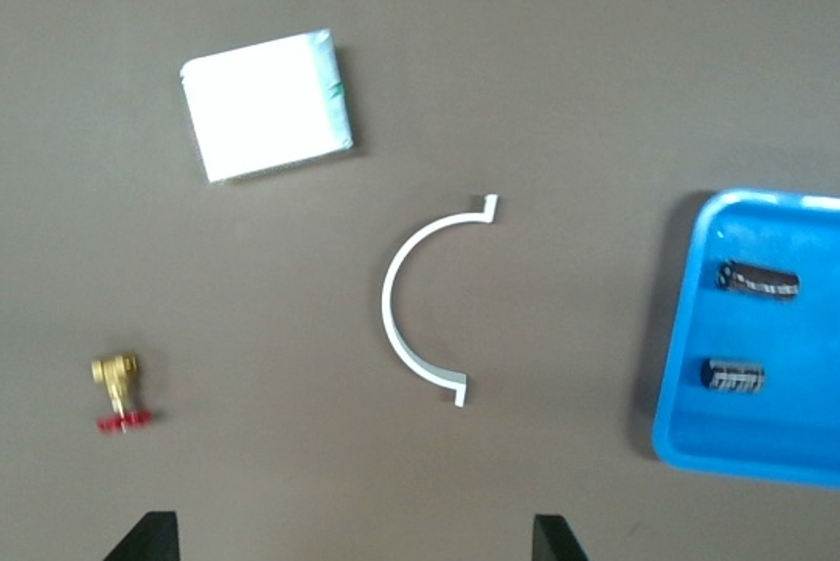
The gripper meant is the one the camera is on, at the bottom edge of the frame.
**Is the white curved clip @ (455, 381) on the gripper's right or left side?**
right

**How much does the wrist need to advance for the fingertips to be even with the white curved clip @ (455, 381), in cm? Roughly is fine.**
41

